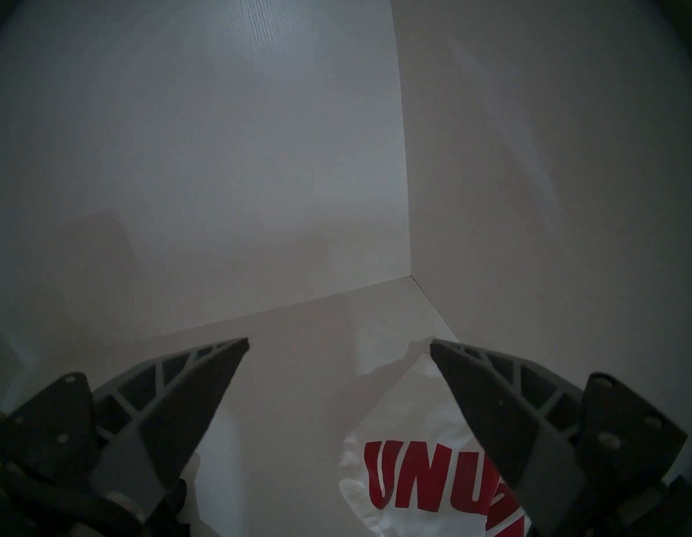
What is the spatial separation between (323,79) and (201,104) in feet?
0.554

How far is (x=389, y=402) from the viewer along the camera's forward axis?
348mm

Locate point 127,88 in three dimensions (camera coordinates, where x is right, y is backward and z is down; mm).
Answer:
(-295, -309, -242)

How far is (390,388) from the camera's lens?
0.365m

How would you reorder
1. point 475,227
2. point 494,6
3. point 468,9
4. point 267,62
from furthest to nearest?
1. point 267,62
2. point 475,227
3. point 468,9
4. point 494,6

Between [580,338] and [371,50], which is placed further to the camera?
[371,50]

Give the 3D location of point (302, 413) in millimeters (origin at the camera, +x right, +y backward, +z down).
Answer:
(-56, -354, 189)

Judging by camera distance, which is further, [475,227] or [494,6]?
[475,227]

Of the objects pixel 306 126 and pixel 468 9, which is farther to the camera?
pixel 306 126

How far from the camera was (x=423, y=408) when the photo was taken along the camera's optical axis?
0.335 meters

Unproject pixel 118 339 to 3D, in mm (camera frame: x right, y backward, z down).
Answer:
(-468, -512, 146)

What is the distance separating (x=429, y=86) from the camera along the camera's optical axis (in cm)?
31.2

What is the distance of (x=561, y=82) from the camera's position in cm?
15.3

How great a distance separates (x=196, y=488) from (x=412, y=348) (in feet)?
1.100

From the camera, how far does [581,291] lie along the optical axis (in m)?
0.189

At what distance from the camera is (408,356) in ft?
1.332

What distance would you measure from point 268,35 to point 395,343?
0.465 m

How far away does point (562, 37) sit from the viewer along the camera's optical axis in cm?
13.5

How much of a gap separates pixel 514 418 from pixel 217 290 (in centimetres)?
51.5

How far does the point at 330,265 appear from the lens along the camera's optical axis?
51.6cm

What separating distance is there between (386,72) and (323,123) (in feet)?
0.372

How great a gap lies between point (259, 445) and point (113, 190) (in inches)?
16.55

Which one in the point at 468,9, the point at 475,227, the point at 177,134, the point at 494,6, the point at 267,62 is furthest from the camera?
the point at 177,134
